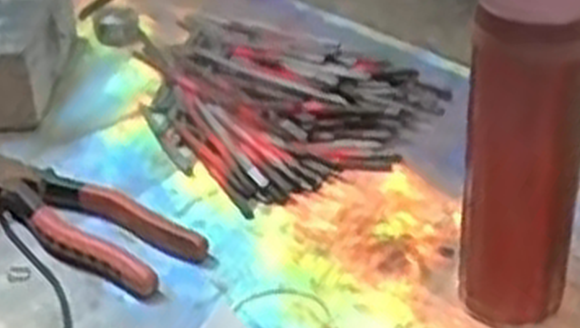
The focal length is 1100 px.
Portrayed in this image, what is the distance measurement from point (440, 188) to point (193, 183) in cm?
16.3

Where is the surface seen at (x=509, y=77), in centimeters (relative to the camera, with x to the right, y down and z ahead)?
(10.5, -4.1, 52.2)

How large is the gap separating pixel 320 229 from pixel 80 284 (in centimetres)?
14.7

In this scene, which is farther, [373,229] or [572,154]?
[373,229]

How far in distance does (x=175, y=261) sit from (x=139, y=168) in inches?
4.50

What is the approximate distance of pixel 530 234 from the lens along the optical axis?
0.58m

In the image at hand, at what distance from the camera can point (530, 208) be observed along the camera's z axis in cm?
57.2

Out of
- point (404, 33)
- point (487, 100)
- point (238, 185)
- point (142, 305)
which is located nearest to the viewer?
point (487, 100)

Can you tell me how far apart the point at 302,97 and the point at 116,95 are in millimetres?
157

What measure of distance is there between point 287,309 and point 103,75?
32.2 centimetres

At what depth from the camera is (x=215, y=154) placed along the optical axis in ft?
2.40

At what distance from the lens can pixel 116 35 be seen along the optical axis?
35.56 inches

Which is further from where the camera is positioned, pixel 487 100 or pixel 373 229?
pixel 373 229

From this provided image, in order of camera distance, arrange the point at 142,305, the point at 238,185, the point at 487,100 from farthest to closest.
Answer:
the point at 238,185 → the point at 142,305 → the point at 487,100

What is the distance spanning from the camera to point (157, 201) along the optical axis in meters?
0.72

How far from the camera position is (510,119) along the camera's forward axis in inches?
21.30

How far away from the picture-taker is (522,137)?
547 mm

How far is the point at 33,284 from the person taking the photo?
0.65 metres

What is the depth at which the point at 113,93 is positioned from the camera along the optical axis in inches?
32.86

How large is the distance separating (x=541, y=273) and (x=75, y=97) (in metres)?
0.41

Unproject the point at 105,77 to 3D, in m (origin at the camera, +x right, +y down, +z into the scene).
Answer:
(-0.142, -0.066, 0.855)

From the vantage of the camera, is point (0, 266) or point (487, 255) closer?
point (487, 255)

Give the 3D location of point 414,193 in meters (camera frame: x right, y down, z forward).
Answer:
(0.080, 0.019, 0.703)
